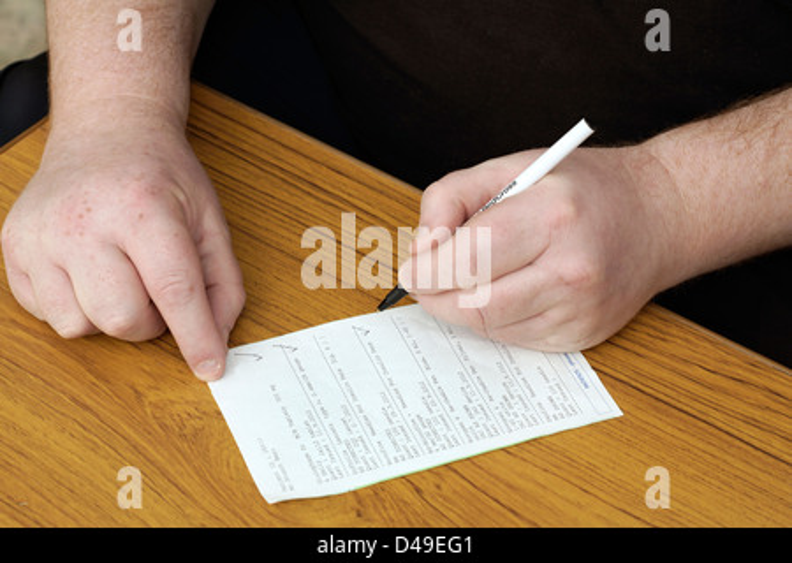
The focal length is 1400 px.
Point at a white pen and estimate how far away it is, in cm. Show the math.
Location: (520, 183)
Edge pixels: (377, 308), (586, 125)
Size in the image = √((586 − 377)² + (308 − 125)²) = 278 px
True size ≈ 13.9 cm
Depth = focal length × true size ÷ size in the image = 1400 × 13.9 ÷ 278 = 70.0 cm
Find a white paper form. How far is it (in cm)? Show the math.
Location: (393, 400)
Edge pixels: (224, 414), (601, 382)
Size in the image = √((601 − 224)² + (414 − 382)²) = 378 px
True size ≈ 18.5 cm
Depth = focal length × true size ÷ size in the image = 1400 × 18.5 ÷ 378 = 68.5 cm
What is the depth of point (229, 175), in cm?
77.7
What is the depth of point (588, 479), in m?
0.662
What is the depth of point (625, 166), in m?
0.740
